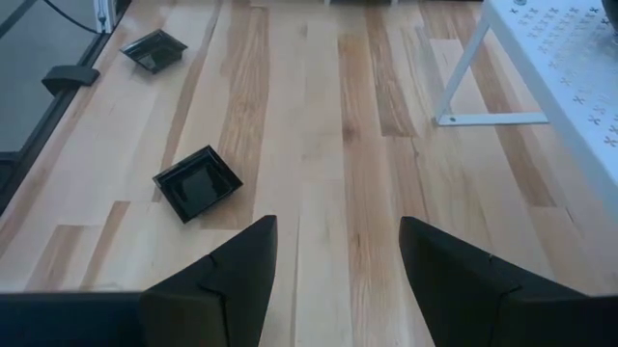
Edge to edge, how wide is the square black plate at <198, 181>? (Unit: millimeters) 62 mm
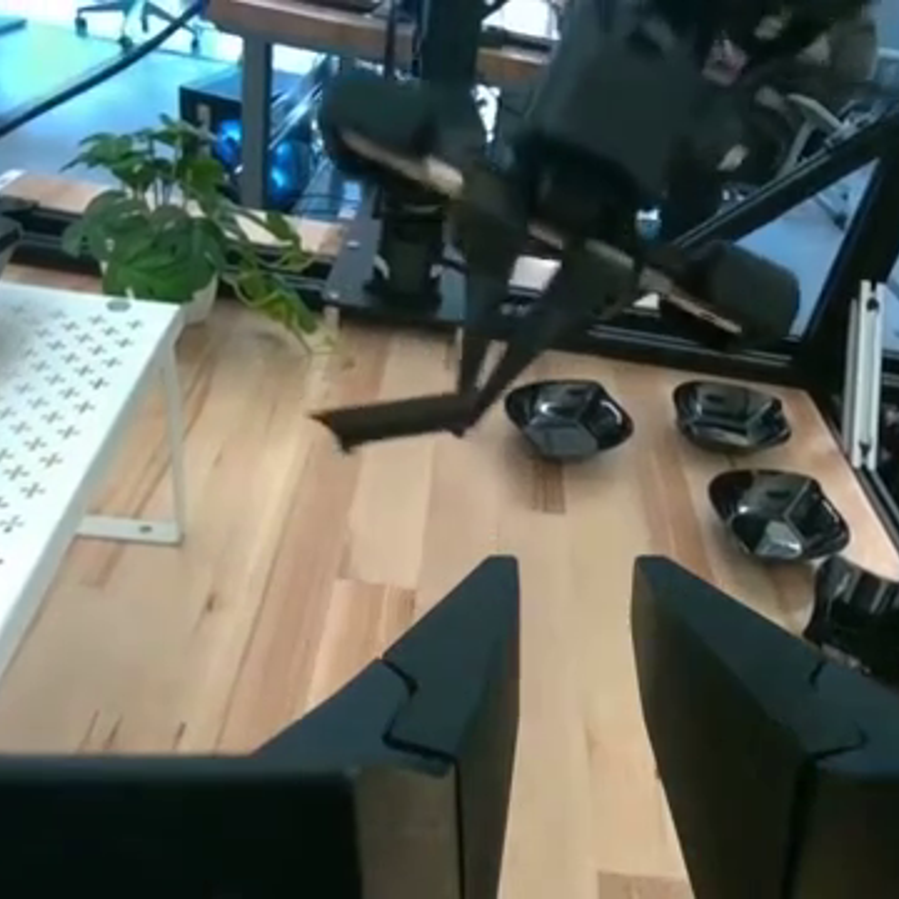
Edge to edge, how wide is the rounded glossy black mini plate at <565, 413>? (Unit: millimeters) 73 mm
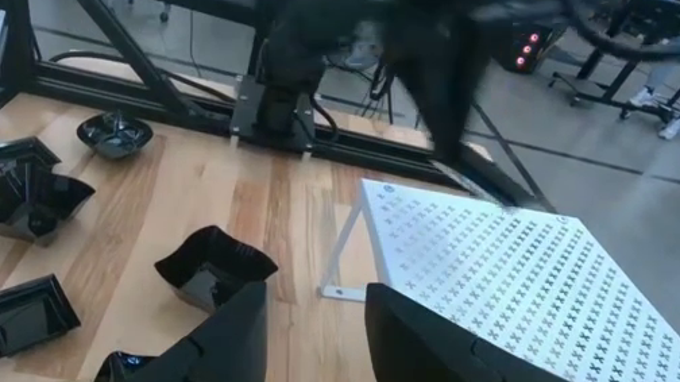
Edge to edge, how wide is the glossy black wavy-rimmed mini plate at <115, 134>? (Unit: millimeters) 80 mm
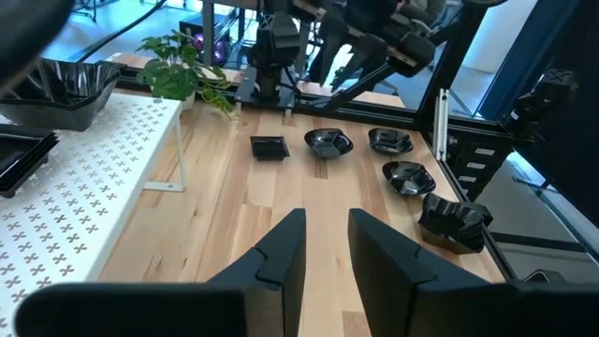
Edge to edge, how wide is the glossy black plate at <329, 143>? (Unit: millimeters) 81 mm
